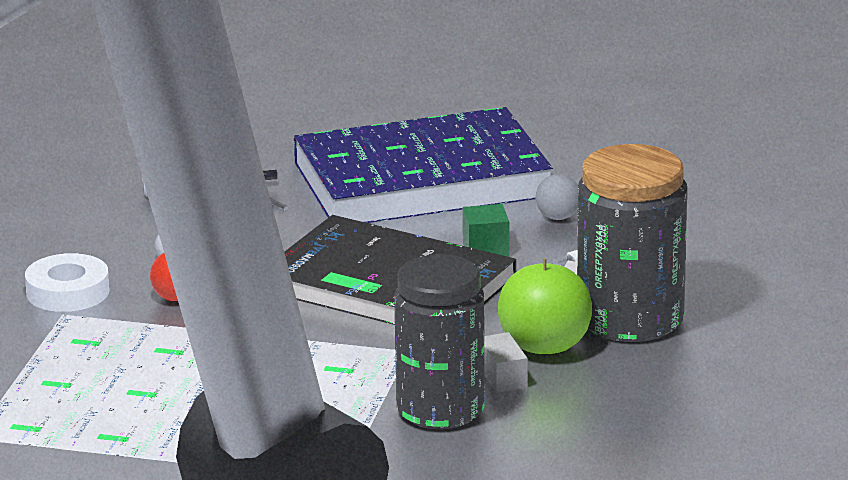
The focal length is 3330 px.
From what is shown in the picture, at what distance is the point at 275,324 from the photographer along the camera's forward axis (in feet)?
6.904

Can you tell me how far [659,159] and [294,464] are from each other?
0.650 m

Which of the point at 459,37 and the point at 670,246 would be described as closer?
the point at 670,246

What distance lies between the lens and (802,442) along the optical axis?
2563 millimetres

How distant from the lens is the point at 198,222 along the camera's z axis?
2047 millimetres

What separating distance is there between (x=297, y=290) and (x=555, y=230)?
0.252 m

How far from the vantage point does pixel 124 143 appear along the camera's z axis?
3.065m

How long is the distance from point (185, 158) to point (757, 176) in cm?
106.3

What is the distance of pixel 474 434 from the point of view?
8.465 ft

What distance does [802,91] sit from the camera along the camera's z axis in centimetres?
314.9

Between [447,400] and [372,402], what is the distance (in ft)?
0.269

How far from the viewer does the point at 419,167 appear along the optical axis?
115.94 inches

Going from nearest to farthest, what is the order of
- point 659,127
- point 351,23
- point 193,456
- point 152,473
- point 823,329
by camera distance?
point 193,456
point 152,473
point 823,329
point 659,127
point 351,23

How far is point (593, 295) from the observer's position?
2.700 m

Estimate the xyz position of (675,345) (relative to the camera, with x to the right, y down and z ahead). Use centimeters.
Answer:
(20.4, 8.6, 270.4)

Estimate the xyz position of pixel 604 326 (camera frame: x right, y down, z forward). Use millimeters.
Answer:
(147, 70, 2705)

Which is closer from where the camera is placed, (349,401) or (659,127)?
(349,401)
